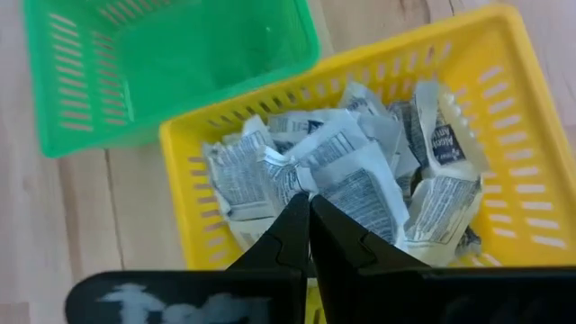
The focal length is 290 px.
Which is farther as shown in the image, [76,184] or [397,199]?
[76,184]

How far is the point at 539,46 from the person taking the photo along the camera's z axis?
0.156 metres

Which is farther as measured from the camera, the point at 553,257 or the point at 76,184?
the point at 76,184

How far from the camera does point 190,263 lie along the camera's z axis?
13.1 centimetres

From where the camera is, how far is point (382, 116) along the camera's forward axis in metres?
0.124

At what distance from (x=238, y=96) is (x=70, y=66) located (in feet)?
0.399

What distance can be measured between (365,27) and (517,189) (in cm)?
12.0

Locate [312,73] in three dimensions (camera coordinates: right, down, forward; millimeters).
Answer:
(11, -37, 125)

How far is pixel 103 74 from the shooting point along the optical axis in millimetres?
196

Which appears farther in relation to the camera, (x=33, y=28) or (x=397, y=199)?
(x=33, y=28)

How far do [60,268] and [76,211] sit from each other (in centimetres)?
4.4

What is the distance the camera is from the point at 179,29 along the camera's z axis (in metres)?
0.206

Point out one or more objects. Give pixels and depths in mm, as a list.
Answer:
- yellow bin (504, 82): 118 mm

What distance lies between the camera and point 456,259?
145 mm

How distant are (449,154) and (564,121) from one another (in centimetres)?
7.2

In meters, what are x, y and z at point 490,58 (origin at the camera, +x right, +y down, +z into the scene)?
(0.084, -0.042, 0.119)

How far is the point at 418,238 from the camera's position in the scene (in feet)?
0.434

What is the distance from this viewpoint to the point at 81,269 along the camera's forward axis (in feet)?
0.699
